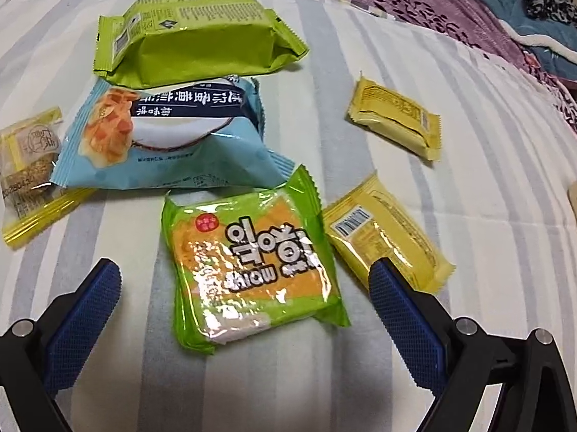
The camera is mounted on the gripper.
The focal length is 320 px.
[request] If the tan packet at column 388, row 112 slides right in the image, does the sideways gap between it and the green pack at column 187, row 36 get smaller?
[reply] No.
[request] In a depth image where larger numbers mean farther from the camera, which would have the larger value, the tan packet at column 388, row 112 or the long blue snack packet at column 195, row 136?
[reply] The tan packet.
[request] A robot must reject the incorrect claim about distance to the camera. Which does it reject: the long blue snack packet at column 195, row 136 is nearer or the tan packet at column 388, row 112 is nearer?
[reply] The tan packet is nearer.
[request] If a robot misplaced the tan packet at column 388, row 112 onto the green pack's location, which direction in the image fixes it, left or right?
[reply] Right.
